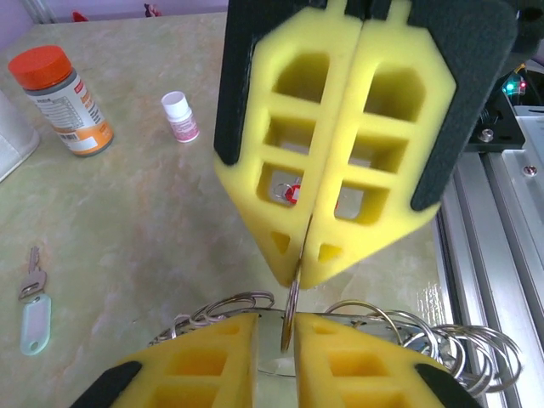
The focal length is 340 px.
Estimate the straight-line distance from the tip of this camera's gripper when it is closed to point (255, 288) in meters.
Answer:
0.171

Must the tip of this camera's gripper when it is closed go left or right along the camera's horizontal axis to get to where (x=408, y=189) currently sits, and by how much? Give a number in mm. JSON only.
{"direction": "right", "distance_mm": 28}

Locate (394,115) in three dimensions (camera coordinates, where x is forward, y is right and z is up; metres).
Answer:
(0.080, 0.029, 0.021)

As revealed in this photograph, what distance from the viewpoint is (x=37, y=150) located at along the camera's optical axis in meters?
0.410

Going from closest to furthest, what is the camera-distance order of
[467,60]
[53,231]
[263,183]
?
[467,60] → [263,183] → [53,231]

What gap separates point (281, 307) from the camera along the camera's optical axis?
25.1cm

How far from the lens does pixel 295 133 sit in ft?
0.264

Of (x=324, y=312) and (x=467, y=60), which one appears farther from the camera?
(x=324, y=312)

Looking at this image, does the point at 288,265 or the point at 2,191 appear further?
the point at 2,191

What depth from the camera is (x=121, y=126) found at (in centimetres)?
42.1

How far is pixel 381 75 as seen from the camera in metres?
0.067

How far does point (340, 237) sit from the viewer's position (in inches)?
3.02

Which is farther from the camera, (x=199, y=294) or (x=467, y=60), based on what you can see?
(x=199, y=294)

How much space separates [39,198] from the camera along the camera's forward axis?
1.167ft

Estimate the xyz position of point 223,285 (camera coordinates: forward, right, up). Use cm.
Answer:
(26.6, -3.9, -6.5)

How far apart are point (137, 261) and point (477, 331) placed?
26.4 centimetres

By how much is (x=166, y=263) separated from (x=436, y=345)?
0.693 feet

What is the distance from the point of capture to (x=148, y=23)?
24.46 inches

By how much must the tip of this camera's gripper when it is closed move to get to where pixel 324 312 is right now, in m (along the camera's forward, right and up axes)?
(0.146, 0.037, -0.049)

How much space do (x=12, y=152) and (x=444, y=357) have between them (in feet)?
1.538

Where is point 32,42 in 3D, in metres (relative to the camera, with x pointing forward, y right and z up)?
(0.631, -0.457, 0.308)

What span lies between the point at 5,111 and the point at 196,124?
211 millimetres

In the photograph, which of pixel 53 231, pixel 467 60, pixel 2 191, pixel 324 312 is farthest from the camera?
pixel 2 191

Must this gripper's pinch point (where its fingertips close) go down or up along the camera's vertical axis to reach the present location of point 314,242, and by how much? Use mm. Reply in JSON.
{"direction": "up", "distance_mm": 21}

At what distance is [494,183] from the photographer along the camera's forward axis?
300mm

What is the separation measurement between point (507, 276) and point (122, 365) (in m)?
0.273

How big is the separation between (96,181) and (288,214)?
34.6 cm
